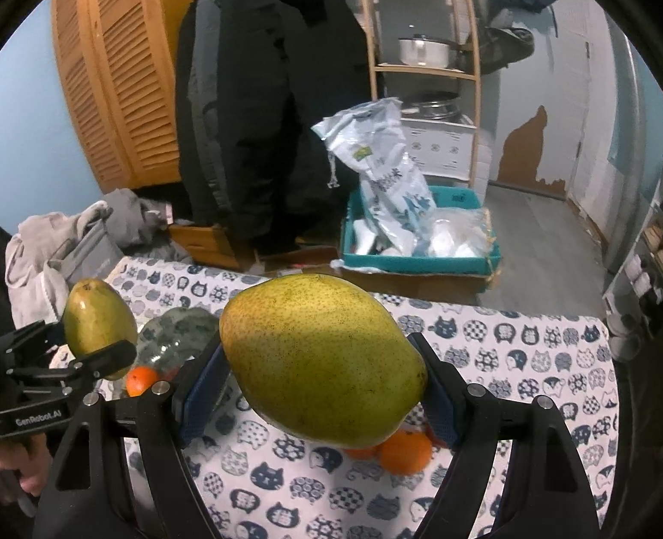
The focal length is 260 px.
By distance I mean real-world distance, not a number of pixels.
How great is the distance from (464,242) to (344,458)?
473mm

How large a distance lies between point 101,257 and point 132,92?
54.1 cm

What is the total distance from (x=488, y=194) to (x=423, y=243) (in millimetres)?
1117

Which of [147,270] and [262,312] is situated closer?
[262,312]

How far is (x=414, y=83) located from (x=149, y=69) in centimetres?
87.6

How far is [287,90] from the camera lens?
0.479 m

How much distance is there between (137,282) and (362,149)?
0.597 meters

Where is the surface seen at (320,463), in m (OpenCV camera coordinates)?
(-0.010, 0.236, 0.260)

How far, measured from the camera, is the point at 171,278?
50.8 centimetres

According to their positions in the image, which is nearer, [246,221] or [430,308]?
[430,308]

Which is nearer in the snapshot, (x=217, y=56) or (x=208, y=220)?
(x=217, y=56)

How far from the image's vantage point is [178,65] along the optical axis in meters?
0.452

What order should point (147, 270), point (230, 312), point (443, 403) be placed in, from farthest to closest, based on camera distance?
point (147, 270)
point (230, 312)
point (443, 403)

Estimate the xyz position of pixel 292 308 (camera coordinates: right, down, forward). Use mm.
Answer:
(-13, 13, 85)

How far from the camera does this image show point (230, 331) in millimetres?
91

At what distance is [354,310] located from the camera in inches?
3.40

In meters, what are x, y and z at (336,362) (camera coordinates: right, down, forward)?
(0.002, 0.028, 0.076)

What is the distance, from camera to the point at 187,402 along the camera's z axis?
6.5 cm

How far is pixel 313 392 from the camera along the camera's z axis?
0.244ft

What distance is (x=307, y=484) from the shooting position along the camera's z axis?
23.9 centimetres

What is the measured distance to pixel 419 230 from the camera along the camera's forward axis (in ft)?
1.821

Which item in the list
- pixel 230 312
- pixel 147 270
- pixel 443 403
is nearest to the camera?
pixel 443 403

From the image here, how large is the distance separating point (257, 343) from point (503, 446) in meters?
0.369
